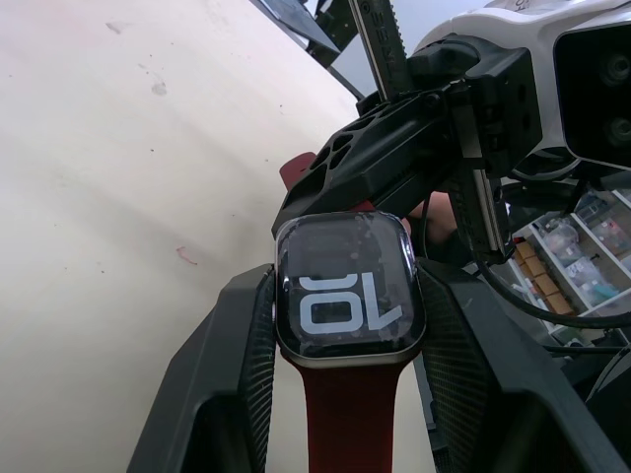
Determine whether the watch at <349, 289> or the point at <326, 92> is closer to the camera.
It looks like the watch at <349, 289> is nearer.
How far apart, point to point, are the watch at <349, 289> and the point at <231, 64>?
About 29.7 centimetres, straight-line.
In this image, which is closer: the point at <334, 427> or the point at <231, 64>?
The point at <334, 427> is in front.
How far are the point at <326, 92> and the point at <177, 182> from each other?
About 31.3 centimetres apart.
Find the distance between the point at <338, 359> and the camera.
The depth is 8.0 centimetres.
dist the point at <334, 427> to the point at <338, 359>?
I'd say 2.0 centimetres.
